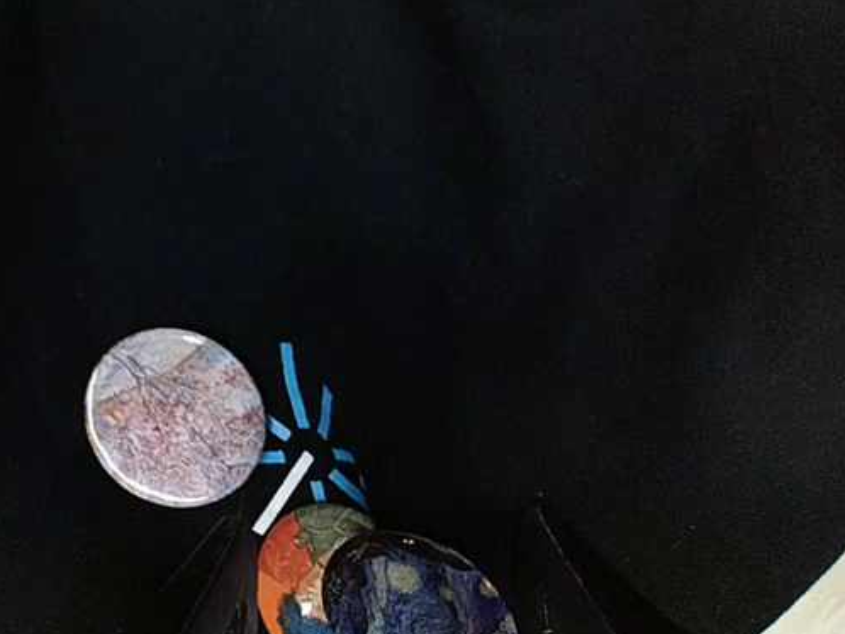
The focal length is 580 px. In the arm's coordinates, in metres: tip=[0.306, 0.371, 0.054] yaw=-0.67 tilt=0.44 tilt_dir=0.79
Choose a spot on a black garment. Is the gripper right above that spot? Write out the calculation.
Black garment: at (525, 124)
Going straight down, the gripper lands at: (374, 475)
Gap right in the image ≈ 0.034 m
Gap up in the image ≈ 0.077 m
Image right, in the arm's axes = (cos(yaw), sin(yaw)) = (cos(-0.67), sin(-0.67)) = (0.784, -0.621)
Image up, in the arm's axes = (-sin(yaw), cos(yaw)) = (0.621, 0.784)
Move = gap right × image right + gap up × image up = 0.034 × (0.784, -0.621) + 0.077 × (0.621, 0.784) = (0.074, 0.039) m
New position = tip + move = (0.306, 0.371) + (0.074, 0.039) = (0.380, 0.410) m
Length of the move = √(0.074² + 0.039²) = 0.084 m
Lined up (within 0.02 m)? 0.084 ≥ 0.02, so no
